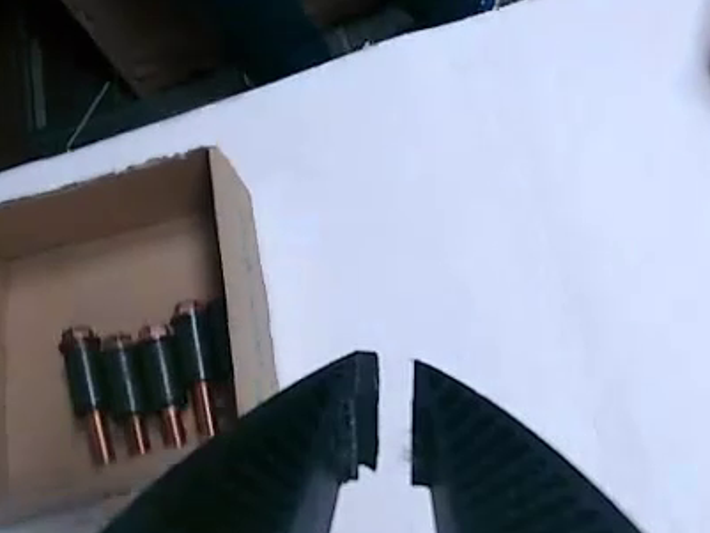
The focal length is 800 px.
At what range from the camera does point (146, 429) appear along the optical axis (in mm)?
402

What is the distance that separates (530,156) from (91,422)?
25.8cm

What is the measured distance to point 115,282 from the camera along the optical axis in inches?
17.55

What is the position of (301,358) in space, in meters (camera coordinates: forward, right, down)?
(0.401, -0.026, 0.046)

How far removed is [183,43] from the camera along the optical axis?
4.545 feet

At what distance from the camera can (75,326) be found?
1.447 feet

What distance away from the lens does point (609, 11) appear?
435 millimetres

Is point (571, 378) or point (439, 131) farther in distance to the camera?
point (439, 131)

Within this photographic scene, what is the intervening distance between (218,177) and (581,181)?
0.595 ft

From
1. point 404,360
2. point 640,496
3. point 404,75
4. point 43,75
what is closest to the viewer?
point 640,496

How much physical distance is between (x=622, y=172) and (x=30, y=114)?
1332mm

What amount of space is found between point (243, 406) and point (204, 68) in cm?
119.3

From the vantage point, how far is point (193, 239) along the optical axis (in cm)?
44.4

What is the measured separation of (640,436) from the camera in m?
0.342

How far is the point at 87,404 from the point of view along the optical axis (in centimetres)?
40.2

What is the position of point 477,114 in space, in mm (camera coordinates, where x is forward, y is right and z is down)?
(432, 67, -83)

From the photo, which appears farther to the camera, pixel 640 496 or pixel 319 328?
pixel 319 328
